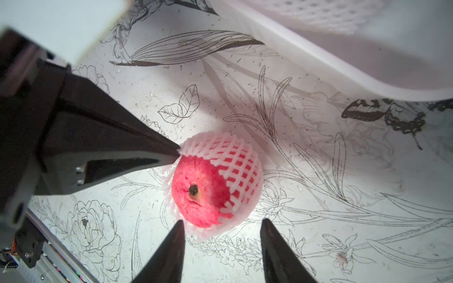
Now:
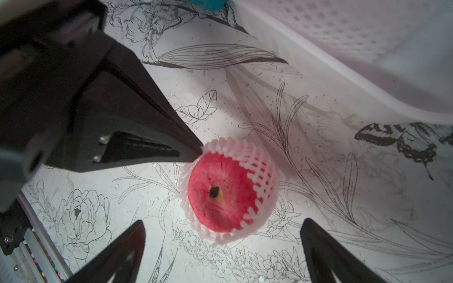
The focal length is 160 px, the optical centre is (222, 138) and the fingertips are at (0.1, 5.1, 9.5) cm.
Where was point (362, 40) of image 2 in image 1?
[340, 12]
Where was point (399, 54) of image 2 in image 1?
[384, 18]
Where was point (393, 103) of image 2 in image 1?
[374, 84]
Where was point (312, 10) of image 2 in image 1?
out of view
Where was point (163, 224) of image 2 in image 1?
[166, 224]
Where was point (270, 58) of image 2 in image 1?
[248, 40]
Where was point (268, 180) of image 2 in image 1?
[247, 173]
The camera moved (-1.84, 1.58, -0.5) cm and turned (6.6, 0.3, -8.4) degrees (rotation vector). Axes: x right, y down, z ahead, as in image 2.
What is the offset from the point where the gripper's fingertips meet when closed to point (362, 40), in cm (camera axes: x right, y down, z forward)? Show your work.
In image 1: (340, 12)
Lens distortion: small
With the camera's turn undone = (340, 12) rotated by (-6.6, -0.3, 8.4) degrees = (345, 56)
Disparity in x = 345 - 362 = -17 px
Pixels from centre = 345 - 222 = 123 px
Depth = (focal length * move right - pixels from centre * move ahead) / disparity = (160 * (-1.84) - 123 * (-0.5)) / (-17) = (-294.4 - (-61.5)) / (-17) = -232.9 / (-17) = 13.7 cm
Right of the camera ~ 12.1 cm
Down from the camera ~ -7.9 cm
From the fingertips = (right, down, depth) - fingertips = (12.1, -7.9, 13.7) - (0.1, 5.1, 9.5) = (12.0, -13.0, 4.2) cm
Between the fingers? no
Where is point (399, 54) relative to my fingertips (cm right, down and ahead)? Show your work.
In image 1: (384, 18)
Lens distortion: small
With the camera's turn undone = (384, 18) rotated by (-6.6, -0.3, 8.4) degrees = (385, 67)
Disparity in x = 385 - 399 = -14 px
Pixels from centre = 385 - 222 = 163 px
Depth = (focal length * move right - pixels from centre * move ahead) / disparity = (160 * (-1.84) - 163 * (-0.5)) / (-14) = (-294.4 - (-81.5)) / (-14) = -212.9 / (-14) = 15.2 cm
Right of the camera ~ 16.9 cm
Down from the camera ~ -7.4 cm
From the fingertips = (right, down, depth) - fingertips = (16.9, -7.4, 15.2) - (0.1, 5.1, 9.5) = (16.8, -12.5, 5.7) cm
Between the fingers? no
